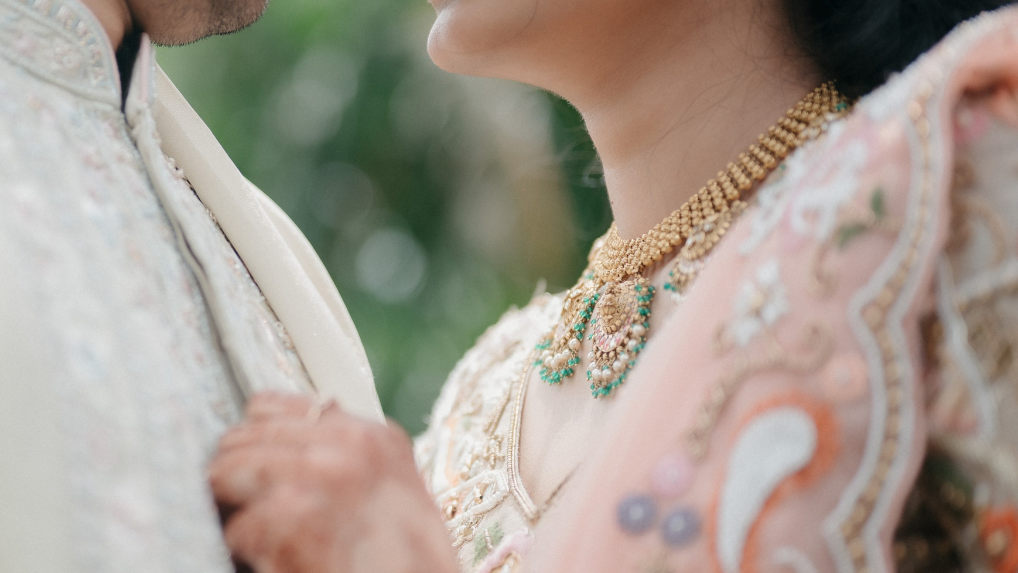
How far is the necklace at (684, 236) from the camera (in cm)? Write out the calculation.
Edges: (831, 83), (586, 379)
Physical span ≈ 15.0 cm
Apparent span = sqrt((831 - 586)^2 + (379 - 83)^2) = 384 px
Focal length ≈ 2080 px
Depth = focal length * physical span / apparent span = 2080 * 15.0 / 384 = 81.2 cm
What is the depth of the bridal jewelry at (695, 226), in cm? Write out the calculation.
Edges: (832, 83), (588, 379)
Physical span ≈ 15.0 cm
Apparent span = sqrt((832 - 588)^2 + (379 - 83)^2) = 384 px
Depth = focal length * physical span / apparent span = 2080 * 15.0 / 384 = 81.2 cm
